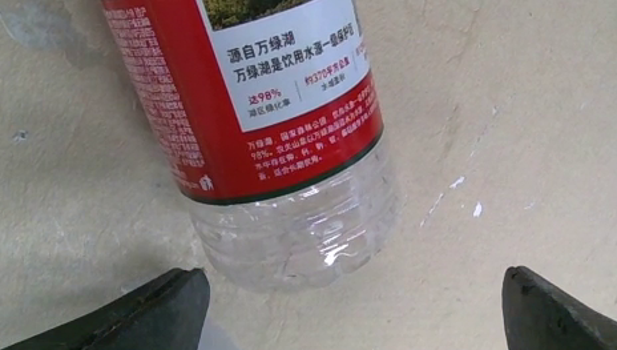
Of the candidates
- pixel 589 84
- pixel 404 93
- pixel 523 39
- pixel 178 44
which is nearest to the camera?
pixel 178 44

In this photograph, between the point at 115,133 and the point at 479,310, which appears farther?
the point at 479,310

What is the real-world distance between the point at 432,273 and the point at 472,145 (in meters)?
0.063

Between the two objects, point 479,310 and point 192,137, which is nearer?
point 192,137

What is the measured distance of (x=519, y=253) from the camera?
29.2 cm

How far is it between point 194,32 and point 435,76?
13.0 centimetres

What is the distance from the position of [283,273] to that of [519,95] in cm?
15.8

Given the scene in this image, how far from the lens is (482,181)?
0.264 metres

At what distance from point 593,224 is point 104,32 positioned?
27.5 cm

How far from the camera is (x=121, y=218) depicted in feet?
0.631

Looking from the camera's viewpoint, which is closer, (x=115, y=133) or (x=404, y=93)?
(x=115, y=133)

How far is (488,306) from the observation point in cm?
29.3

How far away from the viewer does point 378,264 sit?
0.814ft

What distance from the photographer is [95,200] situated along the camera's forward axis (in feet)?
0.613

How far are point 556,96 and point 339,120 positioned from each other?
172 millimetres

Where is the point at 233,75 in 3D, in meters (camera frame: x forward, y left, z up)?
(0.132, 0.016, 0.022)

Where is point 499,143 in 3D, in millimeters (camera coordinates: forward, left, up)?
(261, -90, 15)

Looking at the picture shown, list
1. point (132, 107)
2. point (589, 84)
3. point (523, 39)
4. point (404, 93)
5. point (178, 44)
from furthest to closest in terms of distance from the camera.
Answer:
point (589, 84) → point (523, 39) → point (404, 93) → point (132, 107) → point (178, 44)

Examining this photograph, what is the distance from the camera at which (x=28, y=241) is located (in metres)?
0.182

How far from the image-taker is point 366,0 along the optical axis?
209 mm

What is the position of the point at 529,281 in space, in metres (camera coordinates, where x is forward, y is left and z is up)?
(0.124, -0.050, -0.024)

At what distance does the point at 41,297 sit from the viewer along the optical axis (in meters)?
0.189

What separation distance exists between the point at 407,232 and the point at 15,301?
14.9 cm
